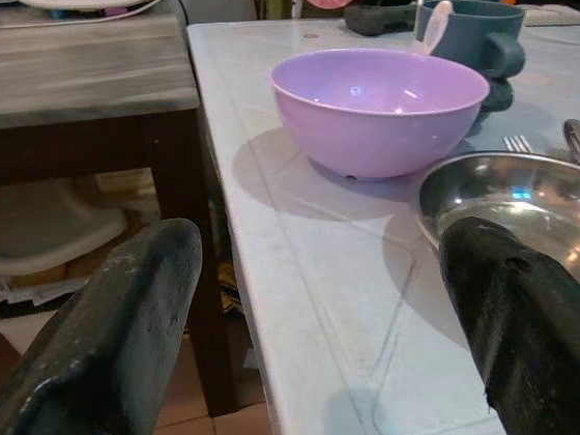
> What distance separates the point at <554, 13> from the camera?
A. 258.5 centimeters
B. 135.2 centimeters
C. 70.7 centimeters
C
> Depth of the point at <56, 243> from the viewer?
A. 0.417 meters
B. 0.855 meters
B
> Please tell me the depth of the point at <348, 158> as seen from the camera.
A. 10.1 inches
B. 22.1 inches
A
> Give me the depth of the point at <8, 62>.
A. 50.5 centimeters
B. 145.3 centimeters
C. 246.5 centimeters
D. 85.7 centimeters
A
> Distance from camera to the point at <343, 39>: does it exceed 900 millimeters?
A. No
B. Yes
A
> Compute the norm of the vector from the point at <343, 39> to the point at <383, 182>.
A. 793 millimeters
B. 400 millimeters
B
